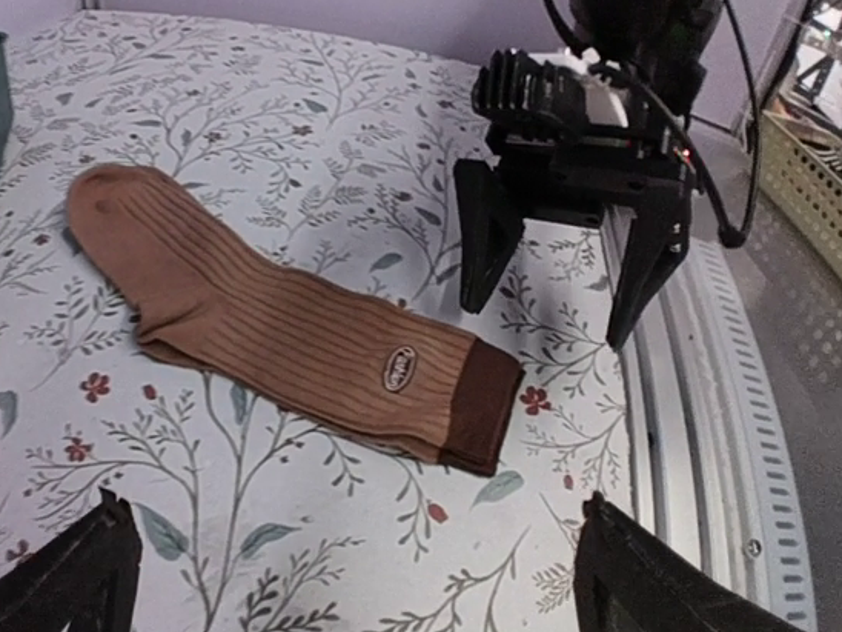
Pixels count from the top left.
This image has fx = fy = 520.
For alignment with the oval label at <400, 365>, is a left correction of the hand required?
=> no
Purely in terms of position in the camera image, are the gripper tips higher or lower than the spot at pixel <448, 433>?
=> lower
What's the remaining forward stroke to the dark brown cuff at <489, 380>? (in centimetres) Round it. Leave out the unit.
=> 15
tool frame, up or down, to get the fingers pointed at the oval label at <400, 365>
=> down
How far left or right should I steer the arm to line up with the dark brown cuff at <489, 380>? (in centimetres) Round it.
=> right 7
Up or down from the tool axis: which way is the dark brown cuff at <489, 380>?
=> down
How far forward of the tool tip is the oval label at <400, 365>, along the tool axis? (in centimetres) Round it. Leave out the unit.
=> 15
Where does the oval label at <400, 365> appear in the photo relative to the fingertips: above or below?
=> above
